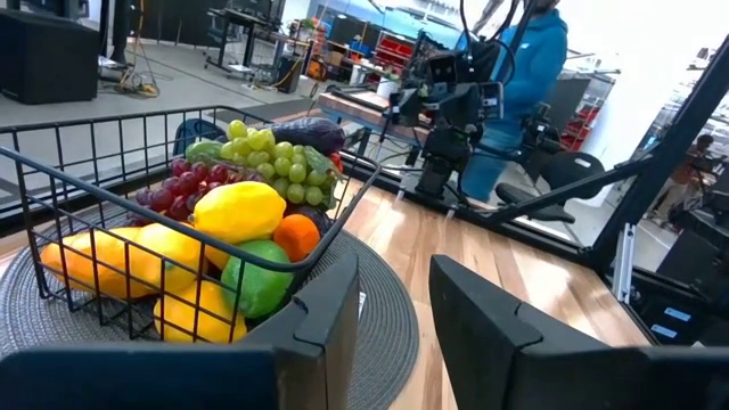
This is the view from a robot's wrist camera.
Weighing point (128, 268) against point (313, 59) for camera distance, the nearer is point (128, 268).
Weighing point (535, 247) against point (70, 56) for camera distance, the nearer is point (535, 247).
Weighing point (612, 54) against point (597, 297) for camera distance, the nearer is point (597, 297).
Point (378, 29) has a depth from the camera of 4.50 meters.
A string stretched from point (535, 247) to point (70, 56) would measure 3.58 meters.
